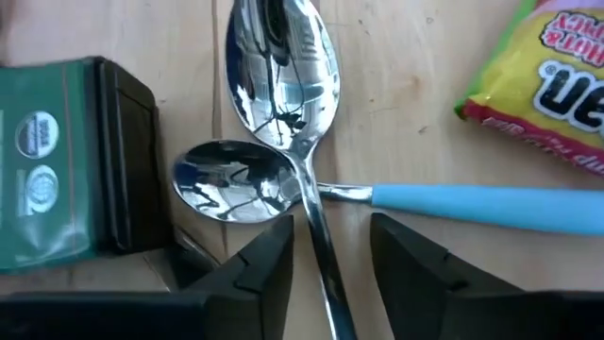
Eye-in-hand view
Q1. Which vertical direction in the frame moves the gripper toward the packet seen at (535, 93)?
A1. up

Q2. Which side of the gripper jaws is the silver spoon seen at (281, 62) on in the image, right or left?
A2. left

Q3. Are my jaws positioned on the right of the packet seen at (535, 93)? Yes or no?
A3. No

